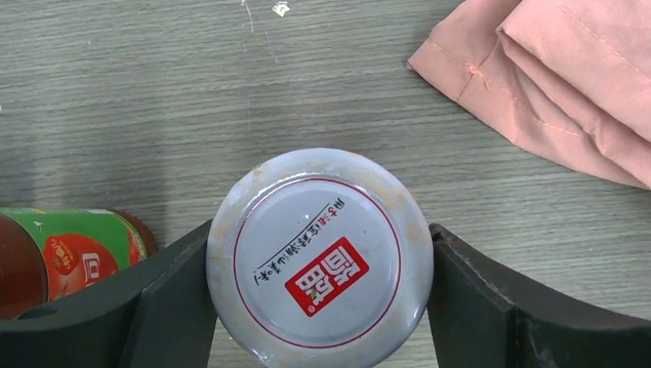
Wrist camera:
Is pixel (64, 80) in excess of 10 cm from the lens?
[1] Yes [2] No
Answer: [1]
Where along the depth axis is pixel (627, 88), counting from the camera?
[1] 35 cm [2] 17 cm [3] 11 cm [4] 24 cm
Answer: [2]
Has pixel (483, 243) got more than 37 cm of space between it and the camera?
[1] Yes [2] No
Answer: [2]
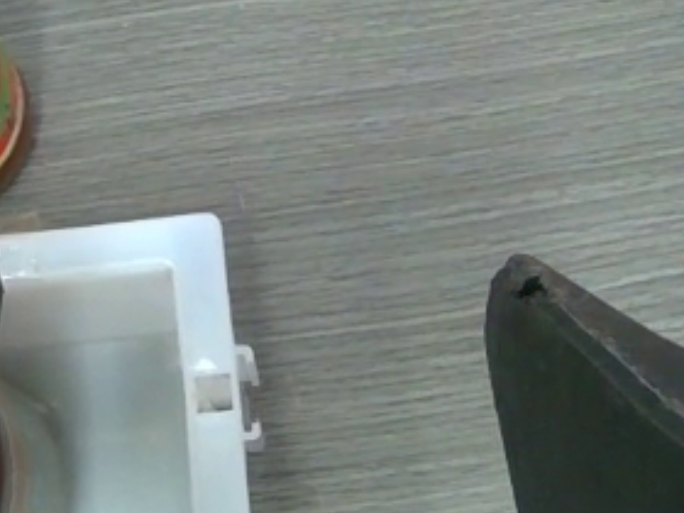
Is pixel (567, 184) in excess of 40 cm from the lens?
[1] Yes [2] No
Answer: [2]
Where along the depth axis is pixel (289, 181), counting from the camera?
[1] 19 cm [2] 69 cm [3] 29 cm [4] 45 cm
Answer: [3]
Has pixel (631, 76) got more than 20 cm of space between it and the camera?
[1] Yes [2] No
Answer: [1]
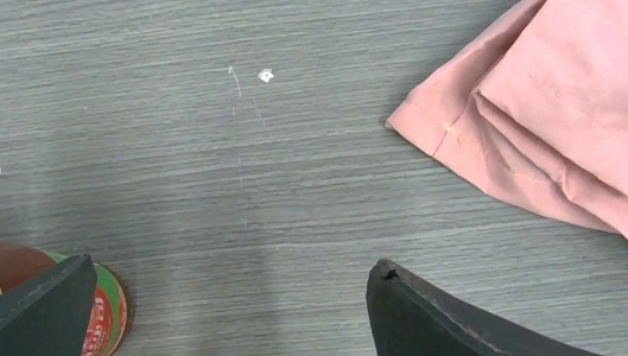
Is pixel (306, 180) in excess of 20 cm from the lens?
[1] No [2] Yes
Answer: [2]
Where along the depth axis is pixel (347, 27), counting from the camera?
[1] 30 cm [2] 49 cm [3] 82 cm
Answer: [1]
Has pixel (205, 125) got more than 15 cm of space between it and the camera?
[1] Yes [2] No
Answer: [1]
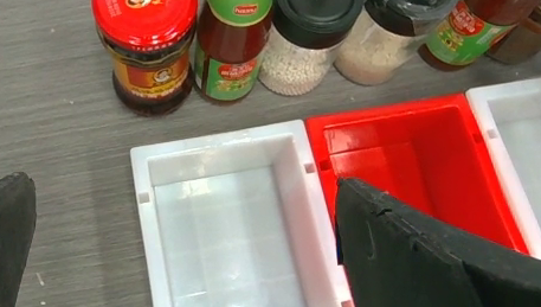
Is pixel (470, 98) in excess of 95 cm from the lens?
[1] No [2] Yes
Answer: [1]
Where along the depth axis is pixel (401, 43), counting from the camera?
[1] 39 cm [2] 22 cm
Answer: [1]
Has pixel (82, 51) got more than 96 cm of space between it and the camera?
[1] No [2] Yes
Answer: [1]
